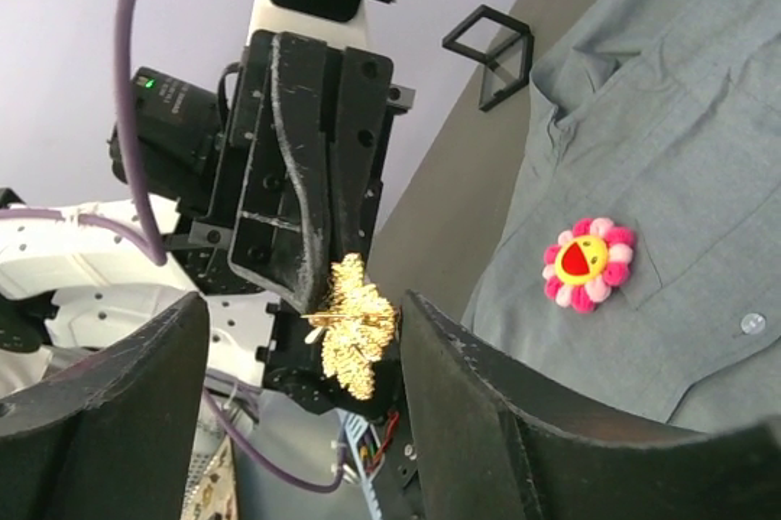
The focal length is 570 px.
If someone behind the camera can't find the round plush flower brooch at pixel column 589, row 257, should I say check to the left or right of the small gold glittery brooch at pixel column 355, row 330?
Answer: Right
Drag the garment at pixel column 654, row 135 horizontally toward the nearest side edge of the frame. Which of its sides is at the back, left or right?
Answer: Left
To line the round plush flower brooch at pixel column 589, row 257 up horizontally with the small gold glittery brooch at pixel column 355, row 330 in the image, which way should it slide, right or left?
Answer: Left
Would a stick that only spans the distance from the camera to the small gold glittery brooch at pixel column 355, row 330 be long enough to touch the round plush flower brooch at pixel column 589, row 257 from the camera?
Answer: No
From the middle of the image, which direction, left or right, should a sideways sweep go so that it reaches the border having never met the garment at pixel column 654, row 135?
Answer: Left
